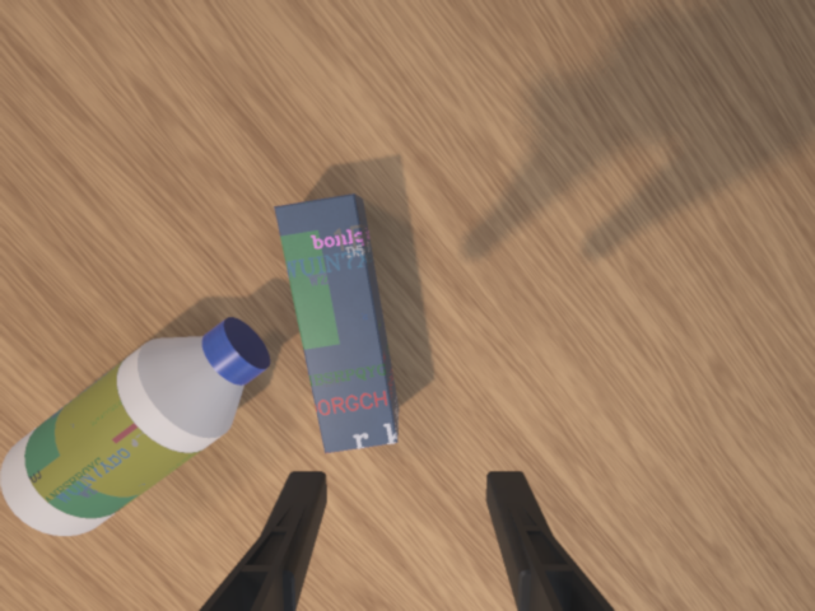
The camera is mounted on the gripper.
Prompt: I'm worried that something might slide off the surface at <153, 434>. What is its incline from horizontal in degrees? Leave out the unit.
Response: 15

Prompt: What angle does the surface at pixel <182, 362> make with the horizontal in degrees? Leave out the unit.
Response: 46

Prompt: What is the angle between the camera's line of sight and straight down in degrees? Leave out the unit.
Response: 10

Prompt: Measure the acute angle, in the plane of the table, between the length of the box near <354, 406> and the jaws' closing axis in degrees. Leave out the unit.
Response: 81

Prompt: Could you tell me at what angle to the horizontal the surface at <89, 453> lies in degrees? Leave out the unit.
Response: 6

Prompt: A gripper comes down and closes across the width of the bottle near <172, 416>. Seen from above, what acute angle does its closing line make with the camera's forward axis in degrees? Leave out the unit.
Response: 36

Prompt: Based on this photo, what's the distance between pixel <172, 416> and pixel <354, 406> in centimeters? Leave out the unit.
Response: 7.6

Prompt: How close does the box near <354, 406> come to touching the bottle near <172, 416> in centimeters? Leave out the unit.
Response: 2.1

